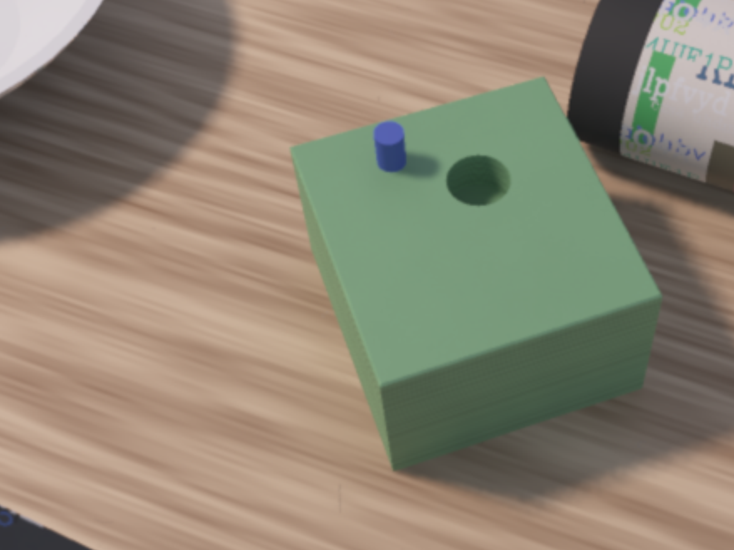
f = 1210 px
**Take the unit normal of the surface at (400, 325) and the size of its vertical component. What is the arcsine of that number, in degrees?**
90 degrees

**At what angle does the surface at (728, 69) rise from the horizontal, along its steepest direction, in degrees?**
29 degrees

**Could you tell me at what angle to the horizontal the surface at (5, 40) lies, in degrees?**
1 degree

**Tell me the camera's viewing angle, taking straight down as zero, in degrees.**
35 degrees

